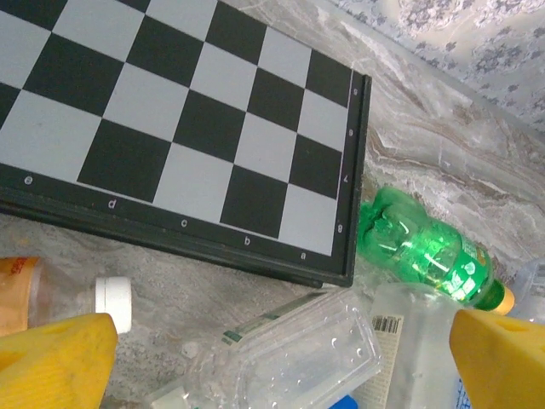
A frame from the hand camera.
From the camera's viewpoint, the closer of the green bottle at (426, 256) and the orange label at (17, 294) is the orange label.
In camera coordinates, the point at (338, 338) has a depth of 19.8 centimetres.
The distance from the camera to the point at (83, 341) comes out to 8.0 centimetres.
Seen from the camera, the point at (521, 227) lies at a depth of 39.7 centimetres.
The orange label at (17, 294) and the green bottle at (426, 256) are 24.7 centimetres apart.
